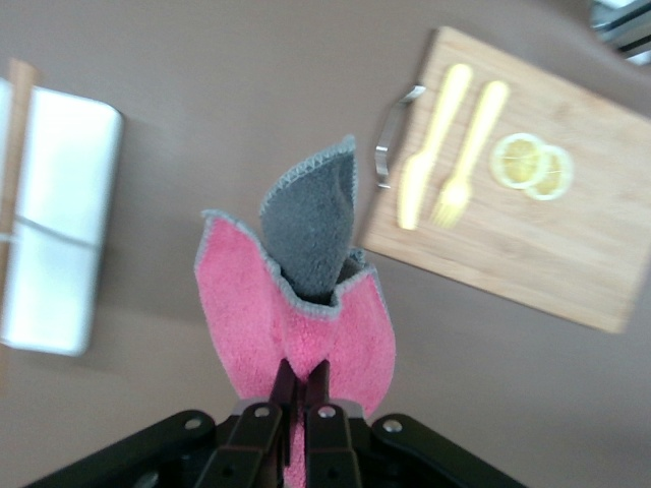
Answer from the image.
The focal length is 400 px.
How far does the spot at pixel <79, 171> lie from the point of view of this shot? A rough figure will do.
36 centimetres
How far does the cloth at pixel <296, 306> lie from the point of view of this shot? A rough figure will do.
15 centimetres
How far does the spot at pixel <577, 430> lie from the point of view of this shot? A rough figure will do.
49 centimetres
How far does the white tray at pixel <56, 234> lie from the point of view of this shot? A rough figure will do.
37 centimetres
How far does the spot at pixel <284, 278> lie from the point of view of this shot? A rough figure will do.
16 centimetres
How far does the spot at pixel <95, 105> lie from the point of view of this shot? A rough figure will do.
36 centimetres
